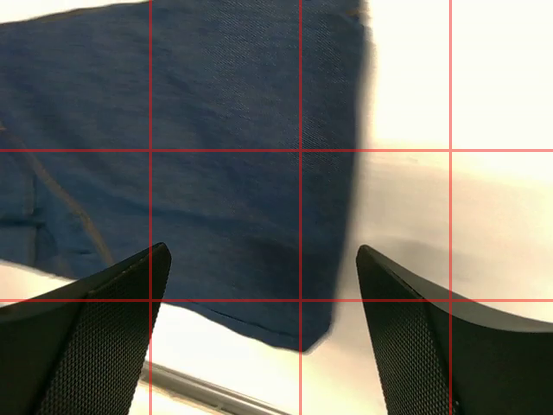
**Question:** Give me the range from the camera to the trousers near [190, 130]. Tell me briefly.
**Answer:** The camera is 8.9 inches from the trousers near [190, 130].

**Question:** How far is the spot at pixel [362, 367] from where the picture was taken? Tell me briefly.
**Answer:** 9.8 inches.

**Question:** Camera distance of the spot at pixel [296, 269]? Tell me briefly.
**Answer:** The camera is 9.0 inches from the spot at pixel [296, 269].

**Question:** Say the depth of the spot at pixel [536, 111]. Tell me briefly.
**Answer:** 6.4 inches, roughly.

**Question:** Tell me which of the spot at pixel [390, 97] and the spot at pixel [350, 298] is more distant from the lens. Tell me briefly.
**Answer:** Looks like the spot at pixel [350, 298].

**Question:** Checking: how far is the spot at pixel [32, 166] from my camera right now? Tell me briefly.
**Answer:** 11.3 inches or so.

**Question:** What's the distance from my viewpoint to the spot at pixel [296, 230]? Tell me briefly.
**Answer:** 8.6 inches from the camera.

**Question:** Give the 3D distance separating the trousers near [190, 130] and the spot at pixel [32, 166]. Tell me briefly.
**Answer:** It comes to 6.5 inches.

